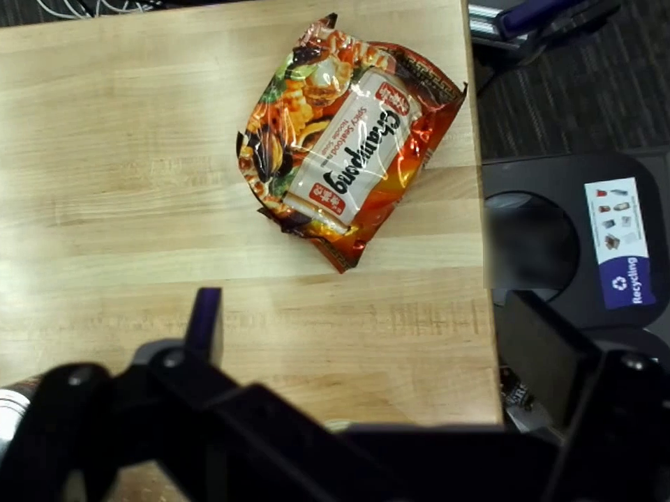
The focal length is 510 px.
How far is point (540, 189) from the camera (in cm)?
85.3
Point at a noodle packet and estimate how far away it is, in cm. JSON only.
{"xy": [357, 107], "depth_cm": 37.6}
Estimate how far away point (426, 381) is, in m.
0.401
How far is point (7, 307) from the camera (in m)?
0.438
